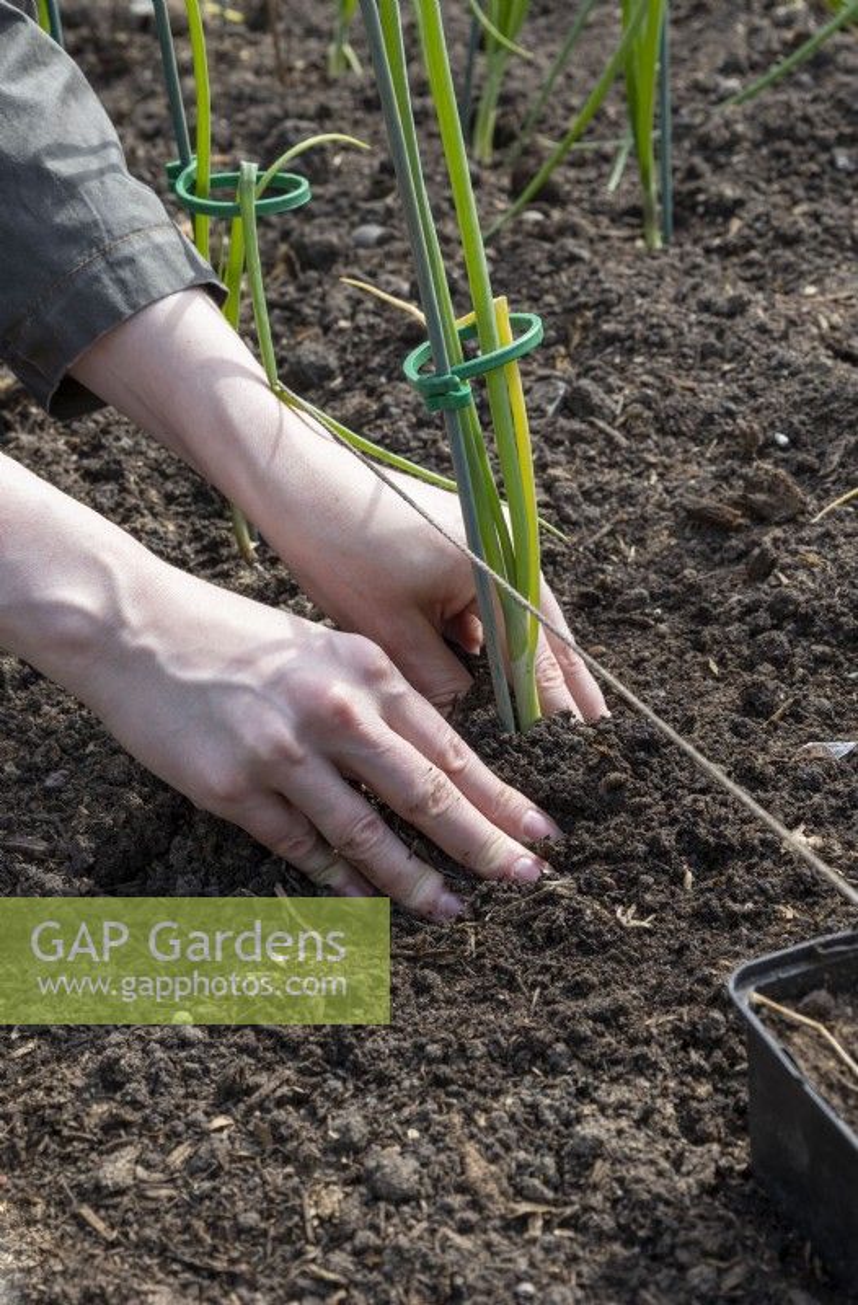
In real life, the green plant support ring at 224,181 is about 2.2 inches long.
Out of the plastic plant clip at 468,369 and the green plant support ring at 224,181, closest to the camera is the plastic plant clip.
